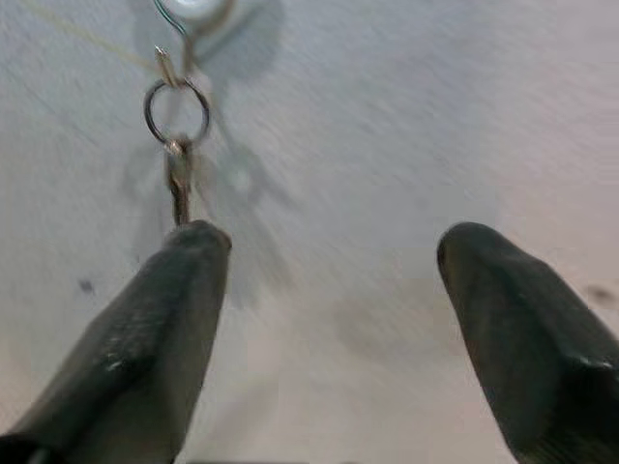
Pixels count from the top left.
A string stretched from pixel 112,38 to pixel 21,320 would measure 17.8 cm.
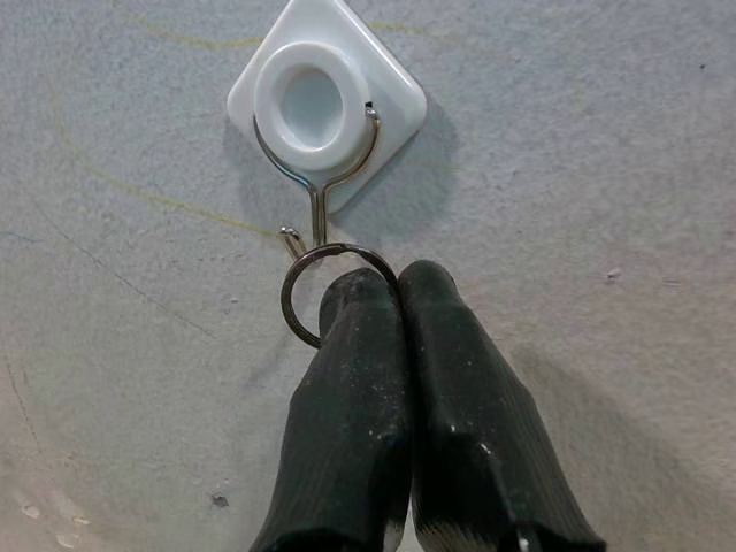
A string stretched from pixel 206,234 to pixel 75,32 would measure 6.9 cm.
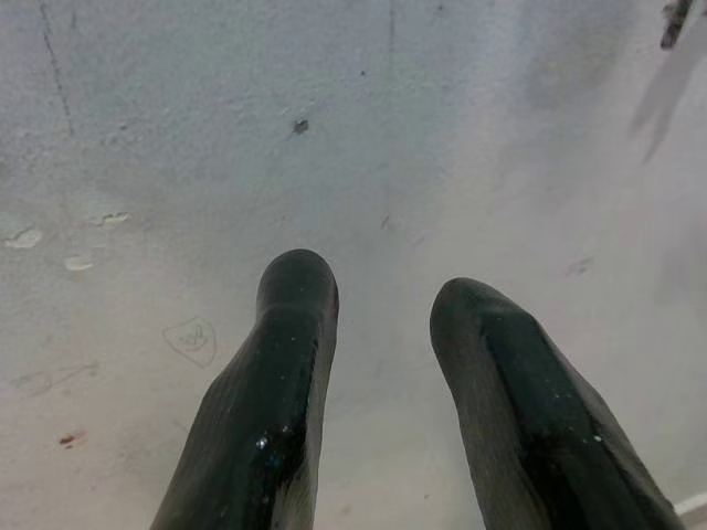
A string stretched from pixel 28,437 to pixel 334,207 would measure 24.5 cm.
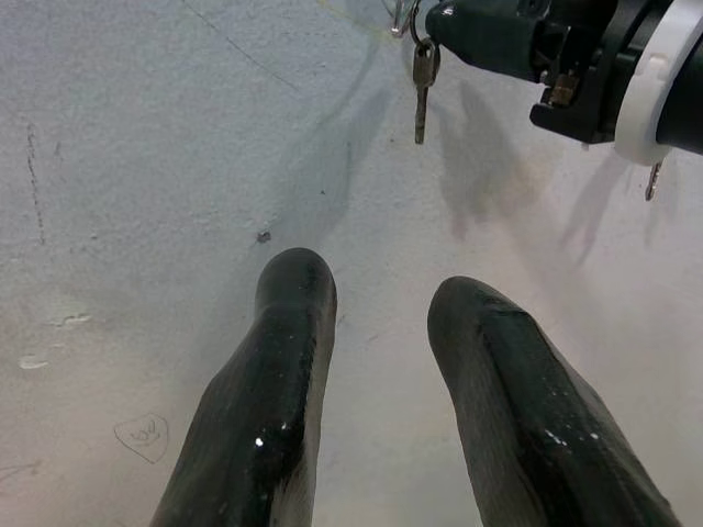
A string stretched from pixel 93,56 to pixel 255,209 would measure 10.3 cm.
